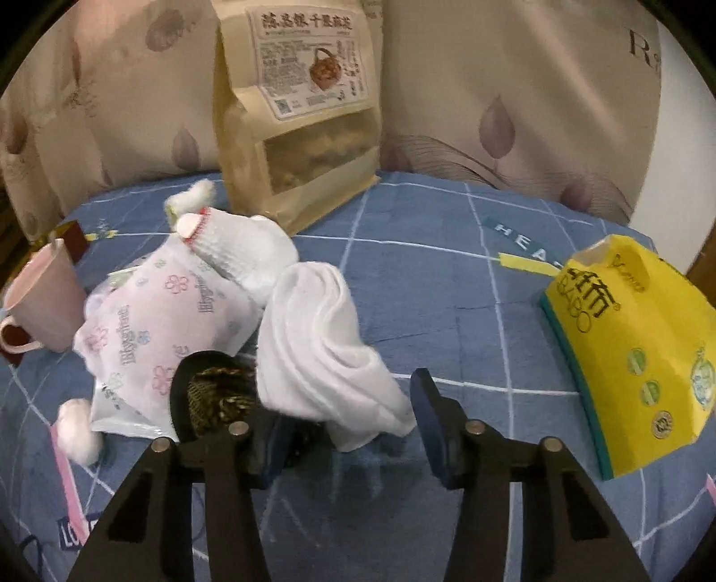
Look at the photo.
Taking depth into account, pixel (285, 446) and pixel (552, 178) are 43.2 cm apart.
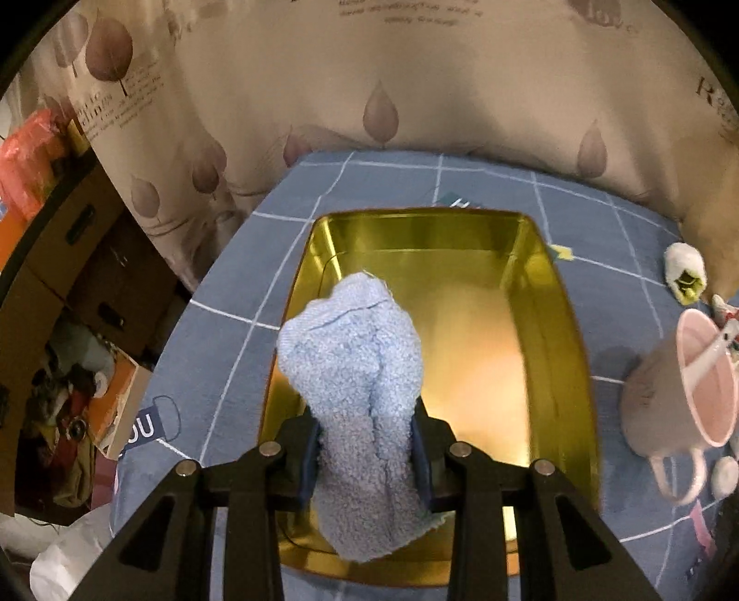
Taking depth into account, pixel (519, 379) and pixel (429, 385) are 6.5 cm apart.
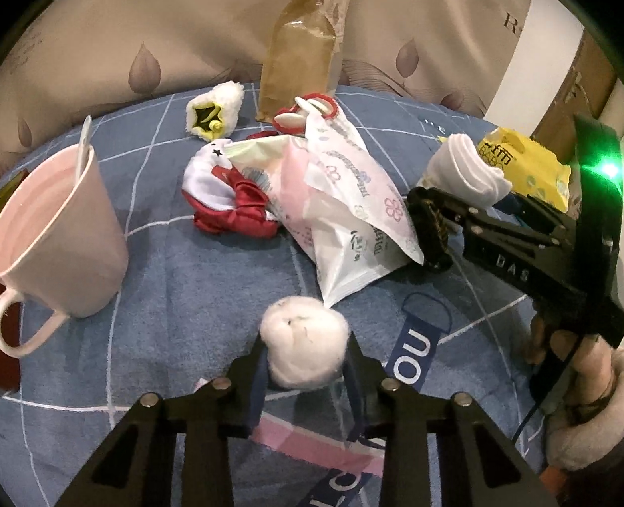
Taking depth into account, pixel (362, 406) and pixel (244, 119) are 29.5 cm apart.
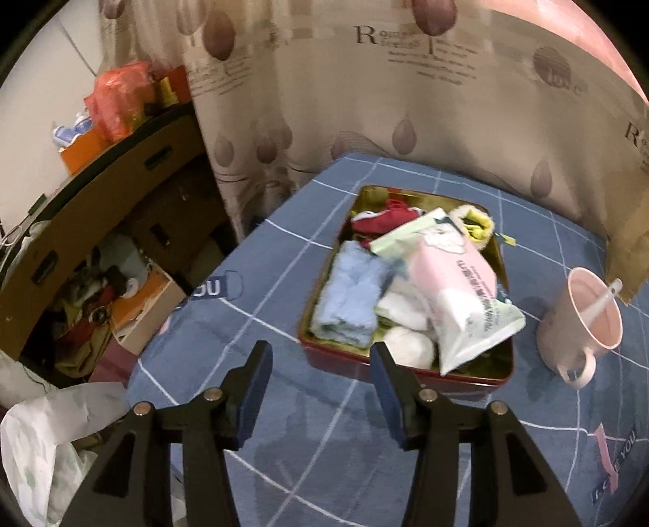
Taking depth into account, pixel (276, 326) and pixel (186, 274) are 74.7 cm apart.
